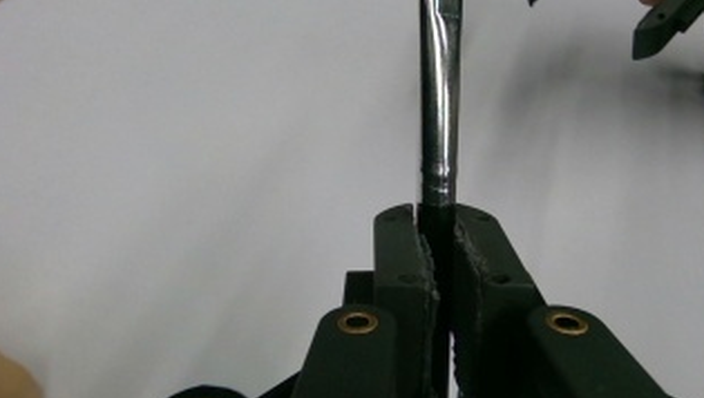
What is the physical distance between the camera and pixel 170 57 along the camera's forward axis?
0.335 metres

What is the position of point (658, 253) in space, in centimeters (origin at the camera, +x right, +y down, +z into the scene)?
(17.9, 3.2, 26.8)

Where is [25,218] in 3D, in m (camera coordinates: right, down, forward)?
(-0.164, 0.010, 0.255)

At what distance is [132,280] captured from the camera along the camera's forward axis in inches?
9.37

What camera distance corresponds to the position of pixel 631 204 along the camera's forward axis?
289mm

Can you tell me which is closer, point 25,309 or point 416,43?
point 25,309

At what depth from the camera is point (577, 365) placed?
0.060 m

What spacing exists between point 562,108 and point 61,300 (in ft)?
1.056

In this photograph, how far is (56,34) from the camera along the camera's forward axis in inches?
13.35

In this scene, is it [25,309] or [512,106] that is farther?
[512,106]

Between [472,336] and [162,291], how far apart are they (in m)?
0.192

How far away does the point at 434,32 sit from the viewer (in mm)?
91

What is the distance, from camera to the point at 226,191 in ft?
0.896

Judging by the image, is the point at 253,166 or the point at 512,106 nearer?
the point at 253,166

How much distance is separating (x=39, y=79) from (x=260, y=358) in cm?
23.1

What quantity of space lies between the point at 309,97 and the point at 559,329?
0.274m

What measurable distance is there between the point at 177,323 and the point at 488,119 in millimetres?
226

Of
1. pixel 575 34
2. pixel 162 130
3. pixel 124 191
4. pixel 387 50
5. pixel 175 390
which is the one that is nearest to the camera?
pixel 175 390

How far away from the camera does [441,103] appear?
0.305 feet

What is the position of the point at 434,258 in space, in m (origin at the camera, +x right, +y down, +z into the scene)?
(0.017, 0.012, 0.096)

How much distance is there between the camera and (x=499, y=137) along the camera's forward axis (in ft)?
1.029

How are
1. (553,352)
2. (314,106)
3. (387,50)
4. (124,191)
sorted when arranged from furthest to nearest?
(387,50) > (314,106) > (124,191) > (553,352)

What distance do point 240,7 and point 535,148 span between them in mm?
240
